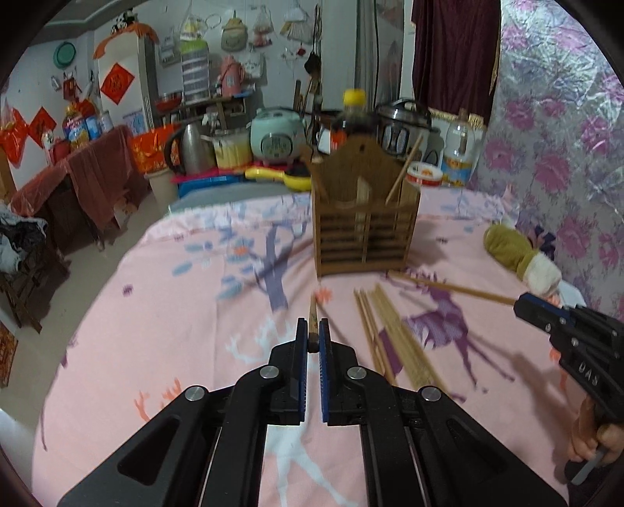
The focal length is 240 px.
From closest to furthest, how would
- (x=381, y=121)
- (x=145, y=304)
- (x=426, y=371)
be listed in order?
(x=426, y=371) < (x=145, y=304) < (x=381, y=121)

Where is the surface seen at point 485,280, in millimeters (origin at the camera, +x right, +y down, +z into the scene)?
(295, 26, 332)

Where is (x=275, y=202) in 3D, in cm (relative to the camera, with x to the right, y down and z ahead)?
(-8.9, -14.9, 55.3)

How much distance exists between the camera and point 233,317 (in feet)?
0.95

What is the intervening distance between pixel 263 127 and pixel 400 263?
718 mm

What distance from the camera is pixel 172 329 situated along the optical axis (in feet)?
0.88

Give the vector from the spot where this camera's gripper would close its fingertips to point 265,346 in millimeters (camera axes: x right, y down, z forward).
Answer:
(-54, 56, 127)

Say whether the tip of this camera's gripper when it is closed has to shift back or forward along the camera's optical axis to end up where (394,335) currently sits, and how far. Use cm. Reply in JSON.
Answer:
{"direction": "forward", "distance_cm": 13.6}

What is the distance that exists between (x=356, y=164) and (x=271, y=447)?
357mm

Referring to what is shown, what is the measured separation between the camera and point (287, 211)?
518 mm

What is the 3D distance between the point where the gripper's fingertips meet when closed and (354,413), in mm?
70

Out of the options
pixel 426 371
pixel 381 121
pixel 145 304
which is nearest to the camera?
pixel 426 371

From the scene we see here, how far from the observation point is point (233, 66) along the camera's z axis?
1.33 meters

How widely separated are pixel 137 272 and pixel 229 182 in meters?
0.54

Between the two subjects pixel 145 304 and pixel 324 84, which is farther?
pixel 324 84

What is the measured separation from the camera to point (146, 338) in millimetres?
252

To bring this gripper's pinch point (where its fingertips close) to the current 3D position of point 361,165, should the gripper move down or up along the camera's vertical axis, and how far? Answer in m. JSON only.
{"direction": "up", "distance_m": 0.179}

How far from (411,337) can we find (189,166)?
970 millimetres

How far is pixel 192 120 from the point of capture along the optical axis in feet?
5.05

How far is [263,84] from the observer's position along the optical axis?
173.8 cm

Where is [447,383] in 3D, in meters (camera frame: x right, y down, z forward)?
(0.148, 0.129, 0.210)

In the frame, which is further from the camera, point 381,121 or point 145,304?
point 381,121

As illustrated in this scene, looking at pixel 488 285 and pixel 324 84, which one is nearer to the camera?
pixel 488 285

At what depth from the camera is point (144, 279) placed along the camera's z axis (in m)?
0.35

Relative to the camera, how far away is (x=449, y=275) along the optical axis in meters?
0.34

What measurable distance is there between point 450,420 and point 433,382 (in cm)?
20.6

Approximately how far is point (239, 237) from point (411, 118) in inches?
31.87
